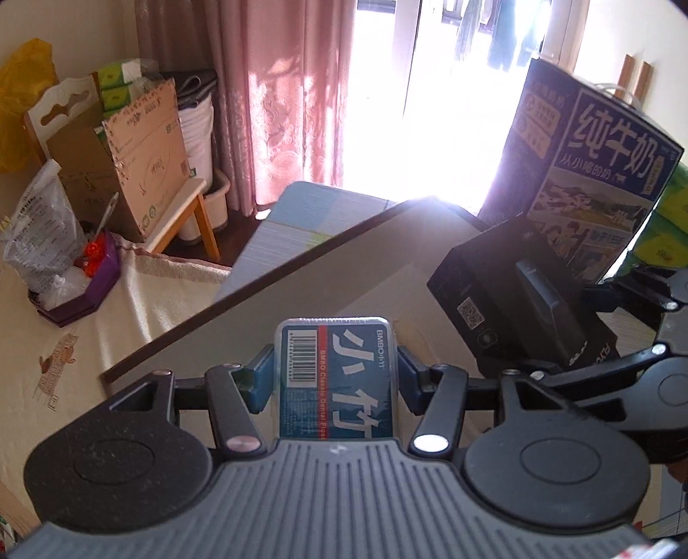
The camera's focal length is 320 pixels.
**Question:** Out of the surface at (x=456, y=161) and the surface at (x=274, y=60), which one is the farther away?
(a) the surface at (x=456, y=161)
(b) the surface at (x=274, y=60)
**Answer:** (a)

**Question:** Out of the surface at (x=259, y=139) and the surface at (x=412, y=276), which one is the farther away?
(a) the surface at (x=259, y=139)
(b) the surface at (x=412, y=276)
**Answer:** (a)

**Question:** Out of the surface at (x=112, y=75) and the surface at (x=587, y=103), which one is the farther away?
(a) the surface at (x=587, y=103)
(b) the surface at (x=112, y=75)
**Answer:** (b)

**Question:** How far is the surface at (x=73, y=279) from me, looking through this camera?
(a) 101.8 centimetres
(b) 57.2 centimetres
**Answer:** (b)

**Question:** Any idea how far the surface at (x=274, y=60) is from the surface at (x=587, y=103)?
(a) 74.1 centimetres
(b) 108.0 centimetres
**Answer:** (b)

